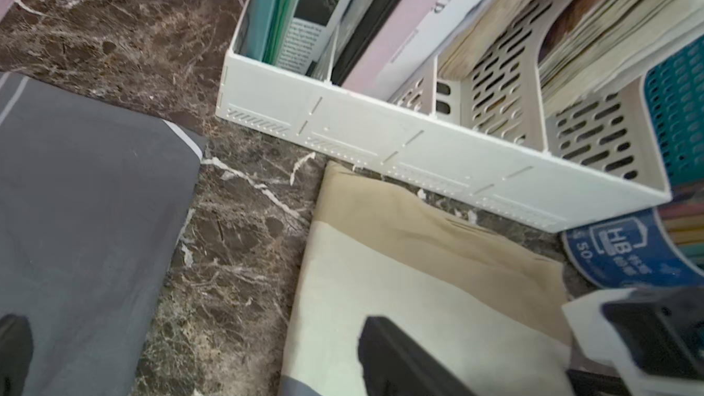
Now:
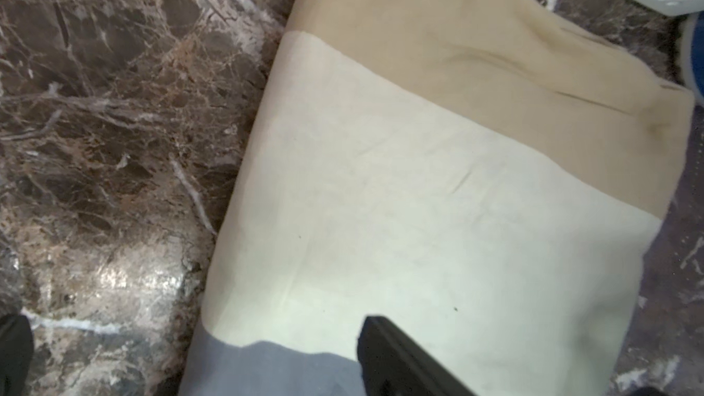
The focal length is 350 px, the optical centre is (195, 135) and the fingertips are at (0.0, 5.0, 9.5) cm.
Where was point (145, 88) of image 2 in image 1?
[259, 262]
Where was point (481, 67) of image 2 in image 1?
[416, 242]
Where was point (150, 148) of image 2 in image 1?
[262, 294]
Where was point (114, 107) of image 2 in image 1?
[244, 271]
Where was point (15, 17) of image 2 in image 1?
[200, 226]
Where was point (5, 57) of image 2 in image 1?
[195, 244]
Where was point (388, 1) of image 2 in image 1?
[359, 208]
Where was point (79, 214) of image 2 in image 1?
[227, 331]
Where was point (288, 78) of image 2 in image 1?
[315, 242]
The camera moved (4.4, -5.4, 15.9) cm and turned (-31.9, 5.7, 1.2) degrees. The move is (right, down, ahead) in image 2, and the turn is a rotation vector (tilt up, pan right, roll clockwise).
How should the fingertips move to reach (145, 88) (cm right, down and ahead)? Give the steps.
Same point in image 1: (259, 262)
Lens distortion: small
With the camera's turn undone = (259, 262) rotated by (31.9, -5.7, -1.2) degrees = (221, 59)
Parallax in x = 221 - 145 = 76 px
Pixels from centre = 221 - 195 = 26 px
Depth = (focal length * move right - pixels from centre * move ahead) / parallax = (350 * 4.4 - 26 * 15.9) / 76 = (1540 - 413.4) / 76 = 1126.6 / 76 = 14.8 cm
Right of the camera ≈ -2.1 cm
Down from the camera ≈ -1.8 cm
Offset = (right, down, depth) - fingertips = (-2.1, -1.8, 14.8) - (0.0, 5.0, 9.5) = (-2.1, -6.8, 5.3) cm
Would closing now pinch that exact spot? no
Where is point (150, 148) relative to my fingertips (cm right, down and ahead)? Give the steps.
Same point in image 1: (262, 294)
Lens distortion: small
With the camera's turn undone = (262, 294) rotated by (31.9, -5.7, -1.2) degrees = (223, 87)
Parallax in x = 223 - 150 = 73 px
Pixels from centre = 223 - 195 = 28 px
Depth = (focal length * move right - pixels from centre * move ahead) / parallax = (350 * 4.4 - 28 * 15.9) / 73 = (1540 - 445.2) / 73 = 1094.8 / 73 = 15.0 cm
Right of the camera = (x - centre x) * depth / focal length = (150 - 195) * 15.0 / 350 = -1.9 cm
Down from the camera = (y - centre y) * depth / focal length = (148 - 135) * 15.0 / 350 = 0.6 cm
Offset = (right, down, depth) - fingertips = (-1.9, 0.6, 15.0) - (0.0, 5.0, 9.5) = (-1.9, -4.4, 5.5) cm
Would closing now pinch that exact spot? no
